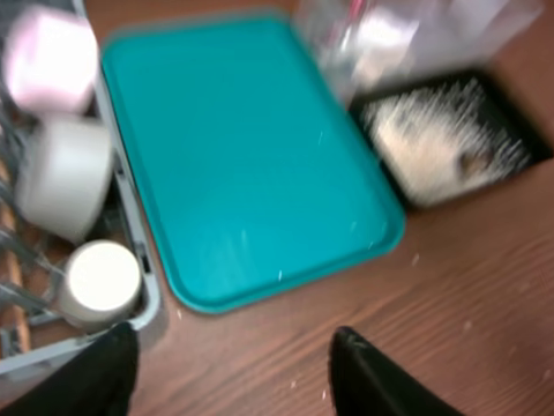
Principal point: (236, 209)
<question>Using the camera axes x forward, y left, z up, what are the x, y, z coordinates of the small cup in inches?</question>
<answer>(11.8, 4.2, -2.3)</answer>
